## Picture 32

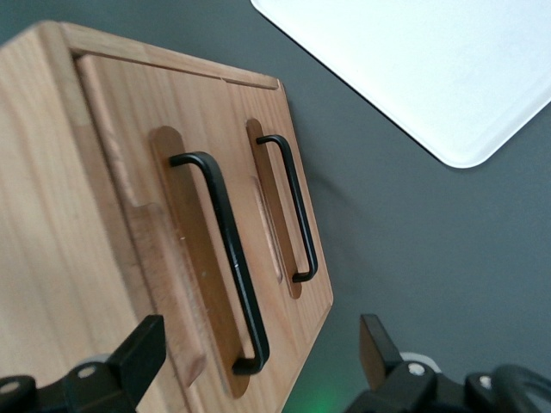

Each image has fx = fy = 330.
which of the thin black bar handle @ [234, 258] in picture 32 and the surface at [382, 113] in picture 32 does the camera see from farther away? The surface at [382, 113] in picture 32.
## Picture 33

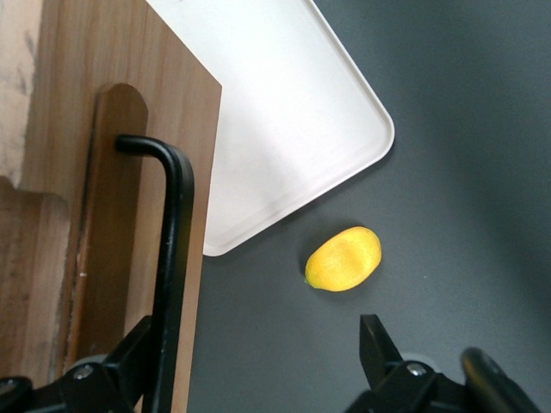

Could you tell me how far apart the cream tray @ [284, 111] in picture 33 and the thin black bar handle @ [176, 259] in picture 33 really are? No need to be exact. Roughly 12 in.
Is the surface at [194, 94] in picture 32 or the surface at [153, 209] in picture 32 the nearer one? The surface at [153, 209] in picture 32.
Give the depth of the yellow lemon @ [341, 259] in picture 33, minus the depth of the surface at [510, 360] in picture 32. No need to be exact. -4 in.
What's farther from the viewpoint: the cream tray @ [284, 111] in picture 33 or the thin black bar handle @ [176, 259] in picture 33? The cream tray.
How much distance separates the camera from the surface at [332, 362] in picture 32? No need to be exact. Roughly 22 in.
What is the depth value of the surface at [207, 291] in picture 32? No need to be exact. Roughly 9 in.
